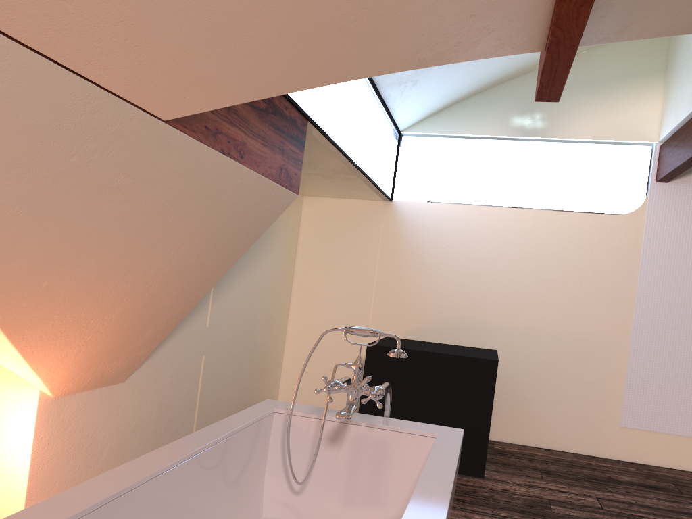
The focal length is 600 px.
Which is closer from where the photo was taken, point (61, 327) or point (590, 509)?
point (61, 327)

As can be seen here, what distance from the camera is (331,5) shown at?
146 centimetres

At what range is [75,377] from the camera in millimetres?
2530

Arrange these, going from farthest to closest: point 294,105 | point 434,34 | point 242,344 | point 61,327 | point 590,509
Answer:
point 242,344 > point 590,509 > point 294,105 > point 61,327 > point 434,34

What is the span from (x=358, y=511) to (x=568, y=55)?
1794 millimetres

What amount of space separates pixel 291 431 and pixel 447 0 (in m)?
1.56

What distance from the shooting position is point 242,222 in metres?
2.58

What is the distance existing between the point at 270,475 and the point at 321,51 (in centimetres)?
151

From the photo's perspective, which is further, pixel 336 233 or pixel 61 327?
pixel 336 233

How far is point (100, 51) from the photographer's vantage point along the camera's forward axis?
128cm

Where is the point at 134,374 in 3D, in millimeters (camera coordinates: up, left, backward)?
(-468, 1095, -3095)

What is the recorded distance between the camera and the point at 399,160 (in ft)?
17.1

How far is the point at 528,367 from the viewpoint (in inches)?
192

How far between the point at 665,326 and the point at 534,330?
97 centimetres

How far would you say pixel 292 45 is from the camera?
5.13 feet

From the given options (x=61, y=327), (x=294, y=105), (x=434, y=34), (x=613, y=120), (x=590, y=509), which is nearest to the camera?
(x=434, y=34)

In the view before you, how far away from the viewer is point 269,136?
7.93 ft

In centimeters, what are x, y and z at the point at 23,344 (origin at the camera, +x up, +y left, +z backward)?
(-21, 108, -201)

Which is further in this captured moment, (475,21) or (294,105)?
(294,105)

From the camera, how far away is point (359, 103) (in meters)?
3.90

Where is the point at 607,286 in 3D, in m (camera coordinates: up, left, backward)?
(-0.02, -2.07, -4.75)

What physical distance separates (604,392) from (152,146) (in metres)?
4.20

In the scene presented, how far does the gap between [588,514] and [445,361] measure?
1210 millimetres
